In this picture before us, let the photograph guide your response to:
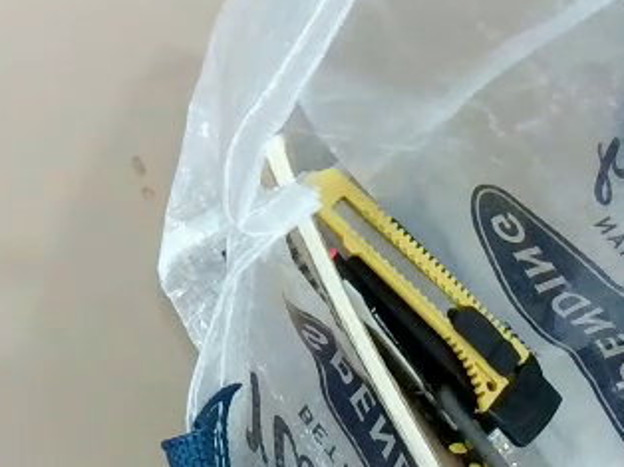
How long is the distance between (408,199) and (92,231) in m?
0.153

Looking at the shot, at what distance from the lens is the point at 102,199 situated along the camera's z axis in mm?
342

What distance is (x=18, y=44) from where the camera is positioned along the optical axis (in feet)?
1.114

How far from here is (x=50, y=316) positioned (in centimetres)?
33.0

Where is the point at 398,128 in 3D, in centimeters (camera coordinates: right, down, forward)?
(4.0, -5.0, 33.4)

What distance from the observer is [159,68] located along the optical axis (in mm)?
354

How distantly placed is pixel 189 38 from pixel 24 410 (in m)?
0.204

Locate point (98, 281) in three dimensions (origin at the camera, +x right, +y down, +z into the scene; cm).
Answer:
(-10.3, 2.2, 33.7)

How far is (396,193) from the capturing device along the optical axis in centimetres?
34.5

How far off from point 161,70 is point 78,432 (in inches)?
7.27

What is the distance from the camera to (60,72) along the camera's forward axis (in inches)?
13.50

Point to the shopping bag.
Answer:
[525,90]

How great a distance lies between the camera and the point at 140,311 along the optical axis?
340mm

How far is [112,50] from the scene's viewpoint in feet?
1.148
